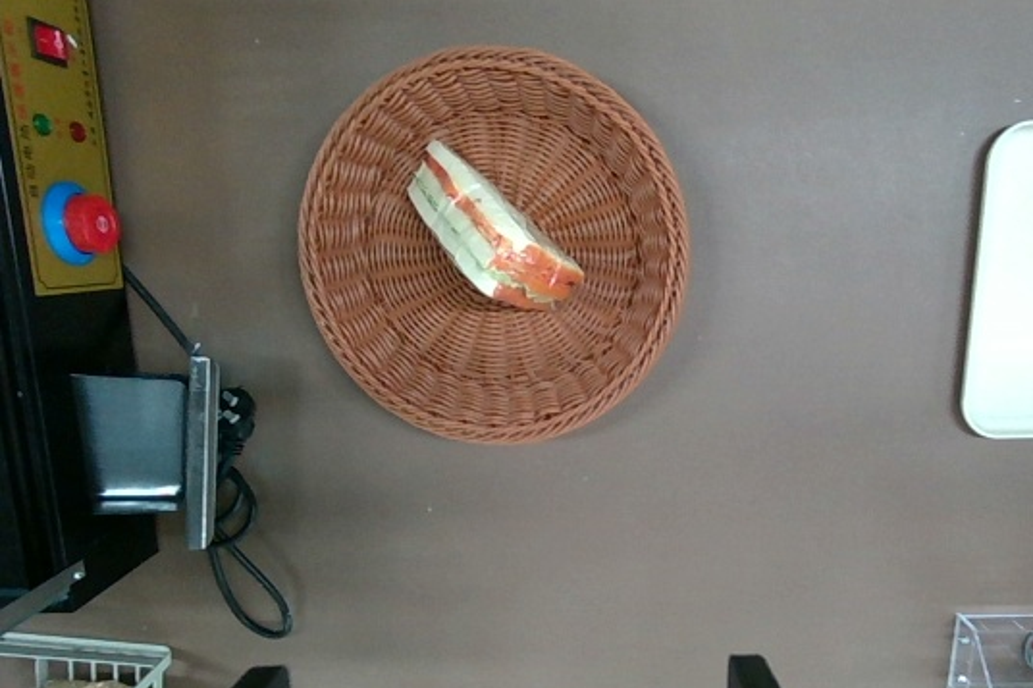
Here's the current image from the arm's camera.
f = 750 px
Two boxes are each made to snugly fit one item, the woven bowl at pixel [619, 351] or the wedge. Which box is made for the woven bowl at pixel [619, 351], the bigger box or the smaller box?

the bigger box

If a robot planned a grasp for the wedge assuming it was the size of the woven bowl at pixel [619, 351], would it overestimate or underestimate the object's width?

overestimate

